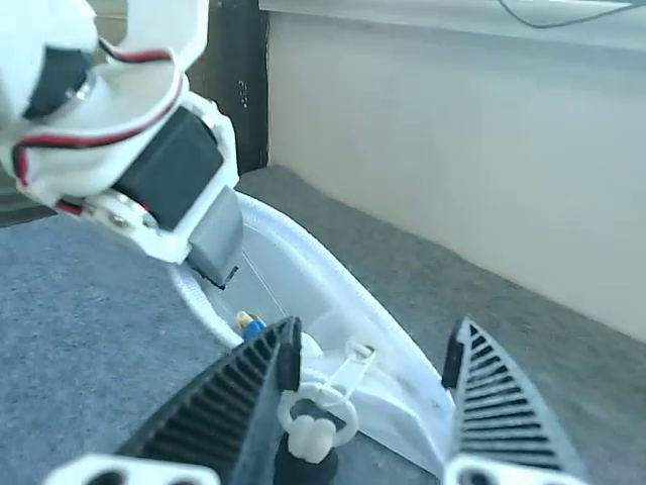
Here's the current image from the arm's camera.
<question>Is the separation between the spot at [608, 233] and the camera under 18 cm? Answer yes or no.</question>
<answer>no</answer>
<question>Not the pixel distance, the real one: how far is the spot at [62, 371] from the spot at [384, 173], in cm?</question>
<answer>41.5 cm</answer>
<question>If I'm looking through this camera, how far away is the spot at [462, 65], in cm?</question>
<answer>47.1 cm</answer>
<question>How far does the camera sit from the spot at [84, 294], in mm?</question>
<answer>414 mm</answer>
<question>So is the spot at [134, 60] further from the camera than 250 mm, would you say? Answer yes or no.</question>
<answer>no</answer>
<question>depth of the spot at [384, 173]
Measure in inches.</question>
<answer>23.4 in</answer>
